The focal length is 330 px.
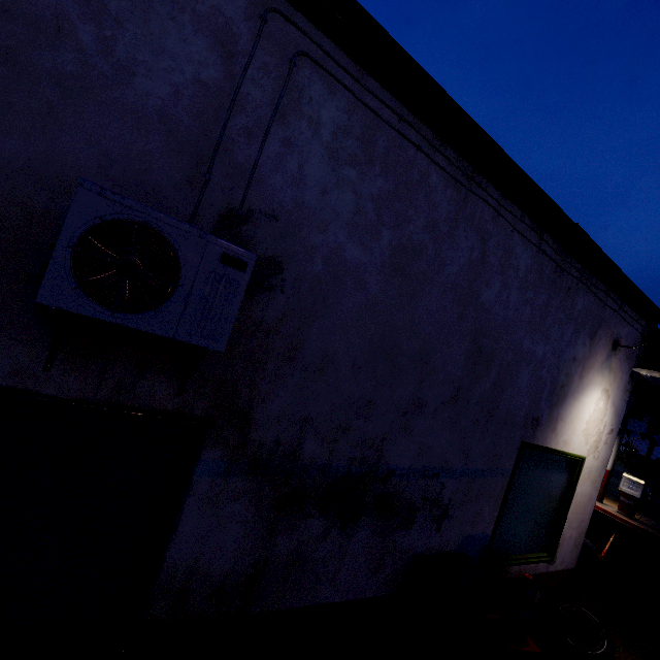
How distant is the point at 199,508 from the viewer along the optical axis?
2.19 m

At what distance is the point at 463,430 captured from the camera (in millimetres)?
3395

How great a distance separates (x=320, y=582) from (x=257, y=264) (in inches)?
104

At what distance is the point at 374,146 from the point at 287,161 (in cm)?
72

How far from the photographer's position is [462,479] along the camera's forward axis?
350 centimetres

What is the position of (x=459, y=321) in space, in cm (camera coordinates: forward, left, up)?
(313, -123, 8)

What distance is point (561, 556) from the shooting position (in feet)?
16.1

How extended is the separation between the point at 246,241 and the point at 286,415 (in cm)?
123

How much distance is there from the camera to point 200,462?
215 cm

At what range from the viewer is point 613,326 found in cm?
466

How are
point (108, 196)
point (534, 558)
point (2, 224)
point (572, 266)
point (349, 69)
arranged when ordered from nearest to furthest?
point (108, 196) → point (2, 224) → point (349, 69) → point (572, 266) → point (534, 558)

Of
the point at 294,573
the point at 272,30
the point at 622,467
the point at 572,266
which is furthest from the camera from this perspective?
the point at 622,467

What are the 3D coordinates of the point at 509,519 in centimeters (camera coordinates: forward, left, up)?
(417, -227, -239)

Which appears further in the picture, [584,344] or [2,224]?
[584,344]

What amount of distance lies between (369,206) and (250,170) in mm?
911

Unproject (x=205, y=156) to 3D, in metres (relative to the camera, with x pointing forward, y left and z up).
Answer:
(1.91, 0.72, 1.01)

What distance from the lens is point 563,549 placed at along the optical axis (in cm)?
491

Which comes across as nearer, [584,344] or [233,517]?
[233,517]

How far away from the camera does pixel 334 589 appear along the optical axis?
2.86 m

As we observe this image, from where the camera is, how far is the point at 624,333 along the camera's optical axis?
4863mm

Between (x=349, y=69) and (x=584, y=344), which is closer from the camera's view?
(x=349, y=69)

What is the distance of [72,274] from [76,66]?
1.08 metres

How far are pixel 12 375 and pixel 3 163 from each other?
101cm
